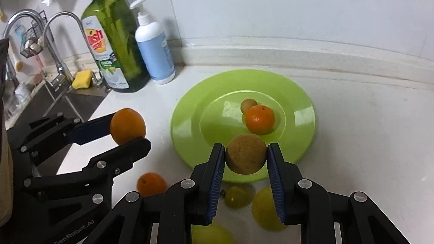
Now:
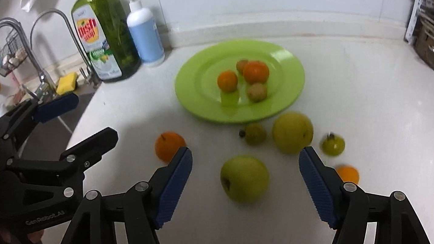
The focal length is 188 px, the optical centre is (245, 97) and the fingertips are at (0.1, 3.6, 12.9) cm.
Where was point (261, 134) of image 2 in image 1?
[243, 199]
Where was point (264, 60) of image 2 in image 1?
[274, 100]
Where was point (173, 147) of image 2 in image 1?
[157, 188]
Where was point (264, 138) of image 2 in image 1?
[246, 204]
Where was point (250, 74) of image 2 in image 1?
[250, 123]
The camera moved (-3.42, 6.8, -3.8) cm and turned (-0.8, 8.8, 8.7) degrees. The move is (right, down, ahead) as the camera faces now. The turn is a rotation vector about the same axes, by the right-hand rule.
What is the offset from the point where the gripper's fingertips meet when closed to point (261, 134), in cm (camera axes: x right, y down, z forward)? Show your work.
Match in image 1: (243, 199)
Lens distortion: too large to triangulate
Depth by eye ≈ 22.5 cm
Right of the camera = (x - centre x) * depth / focal length = (261 - 245) * 22.5 / 188 = 1.9 cm
Down from the camera = (y - centre y) * depth / focal length = (134 - 97) * 22.5 / 188 = 4.4 cm
Offset = (right, down, depth) - fingertips = (1.9, 4.4, 22.5) - (0.1, 3.6, 12.9) = (1.8, 0.8, 9.6) cm
Between the fingers? no
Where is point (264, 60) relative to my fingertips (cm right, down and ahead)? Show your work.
Match in image 1: (274, 100)
Lens distortion: small
With the camera's turn undone = (274, 100) rotated by (0.8, -8.8, -8.7) degrees = (245, 95)
Shift in y = 95 - 60 = 35 px
Pixels from centre = 95 - 97 = -2 px
Depth = (focal length * move down - pixels from centre * move ahead) / shift = (188 * 6.8 - (-2) * (-3.8)) / 35 = (1278.4 - 7.6) / 35 = 1270.8 / 35 = 36.3 cm
Right of the camera ≈ 3.7 cm
Down from the camera ≈ -7.4 cm
Offset = (right, down, depth) - fingertips = (3.7, -7.4, 36.3) - (0.1, 3.6, 12.9) = (3.6, -11.0, 23.4) cm
Between the fingers? no
